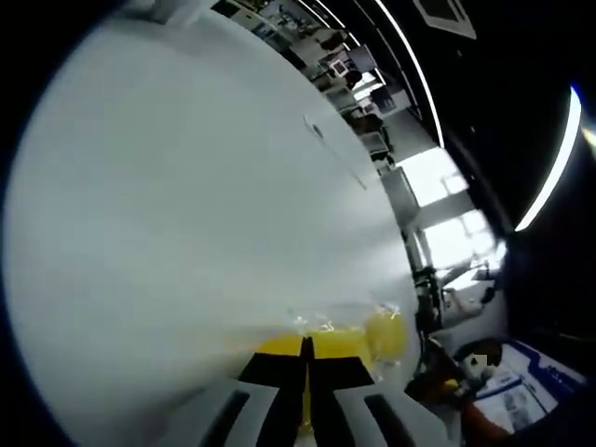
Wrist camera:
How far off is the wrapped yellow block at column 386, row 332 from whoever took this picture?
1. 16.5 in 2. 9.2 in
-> 2
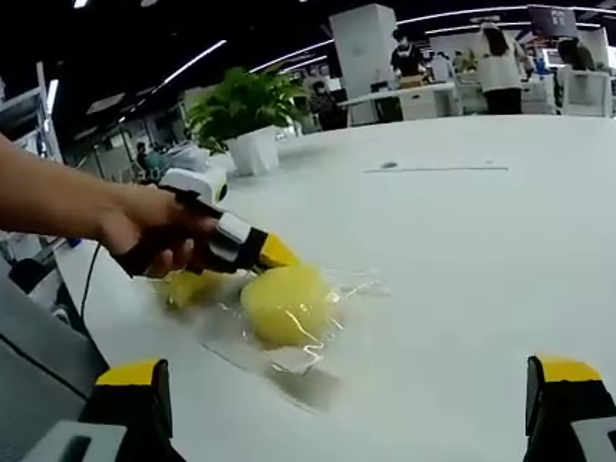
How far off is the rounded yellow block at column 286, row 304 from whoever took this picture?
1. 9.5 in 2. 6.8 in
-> 1
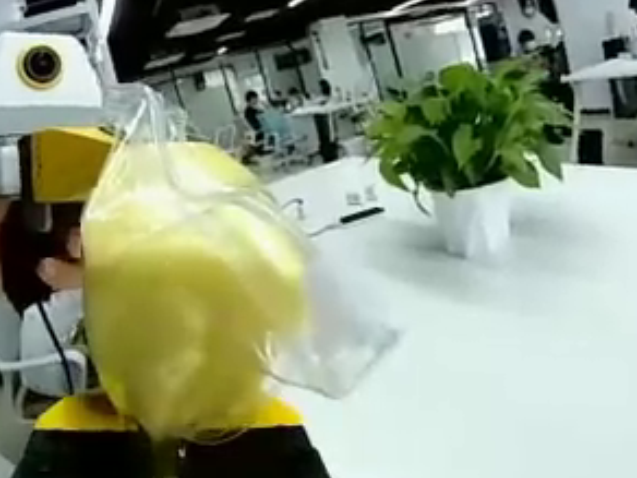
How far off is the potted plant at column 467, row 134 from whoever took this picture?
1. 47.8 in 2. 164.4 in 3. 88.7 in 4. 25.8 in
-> 4
